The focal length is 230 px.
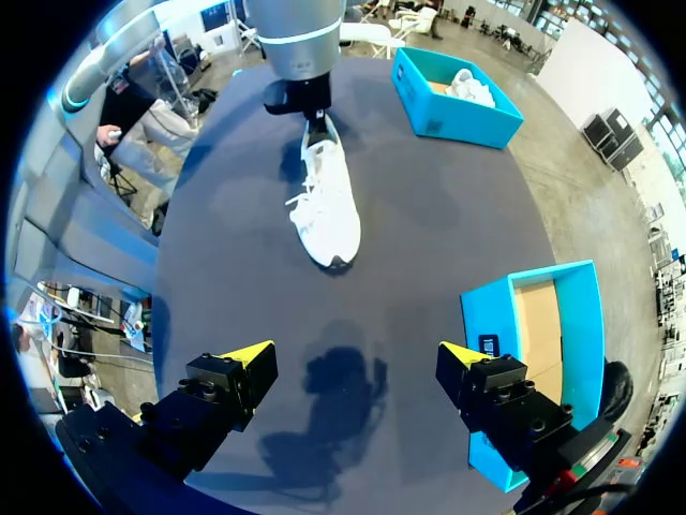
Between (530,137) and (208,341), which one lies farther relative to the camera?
(530,137)

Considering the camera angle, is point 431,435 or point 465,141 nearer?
point 431,435

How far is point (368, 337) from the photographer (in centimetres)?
35.6

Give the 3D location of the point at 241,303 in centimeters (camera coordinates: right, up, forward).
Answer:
(-20.6, -7.0, 35.8)

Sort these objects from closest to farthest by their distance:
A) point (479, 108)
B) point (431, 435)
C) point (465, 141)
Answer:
1. point (431, 435)
2. point (479, 108)
3. point (465, 141)

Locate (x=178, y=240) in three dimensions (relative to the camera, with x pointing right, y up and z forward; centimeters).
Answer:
(-39.7, 5.0, 38.2)

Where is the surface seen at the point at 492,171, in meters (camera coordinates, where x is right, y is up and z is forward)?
(0.360, 0.248, 0.490)

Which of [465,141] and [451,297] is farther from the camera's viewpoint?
[465,141]

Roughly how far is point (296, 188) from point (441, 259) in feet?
1.044

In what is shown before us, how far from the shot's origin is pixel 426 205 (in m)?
0.438

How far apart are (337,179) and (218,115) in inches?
22.68

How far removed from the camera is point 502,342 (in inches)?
10.15

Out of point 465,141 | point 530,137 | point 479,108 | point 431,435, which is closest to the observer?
point 431,435

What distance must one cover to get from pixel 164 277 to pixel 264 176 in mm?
318

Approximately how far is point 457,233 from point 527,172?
2014 millimetres

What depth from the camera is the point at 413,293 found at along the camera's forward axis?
1.256 feet

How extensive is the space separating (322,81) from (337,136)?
0.425 feet

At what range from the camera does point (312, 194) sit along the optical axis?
13.50 inches

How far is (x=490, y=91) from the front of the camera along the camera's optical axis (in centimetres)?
46.7

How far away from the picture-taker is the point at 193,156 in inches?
17.92

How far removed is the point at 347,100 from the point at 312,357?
66.5 cm

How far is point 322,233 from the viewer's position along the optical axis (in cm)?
33.7

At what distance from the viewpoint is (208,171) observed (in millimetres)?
439
